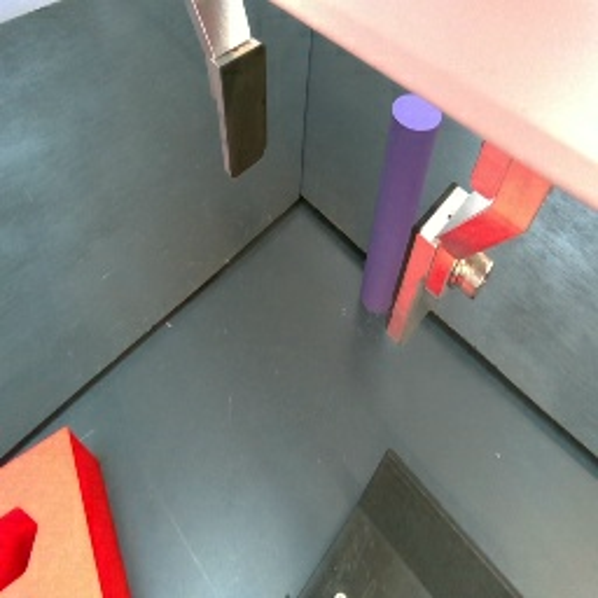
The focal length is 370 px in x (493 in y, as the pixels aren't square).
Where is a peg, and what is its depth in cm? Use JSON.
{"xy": [400, 211], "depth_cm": 27.2}
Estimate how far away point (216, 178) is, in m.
0.360
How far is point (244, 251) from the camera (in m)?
0.387
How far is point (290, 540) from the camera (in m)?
0.260
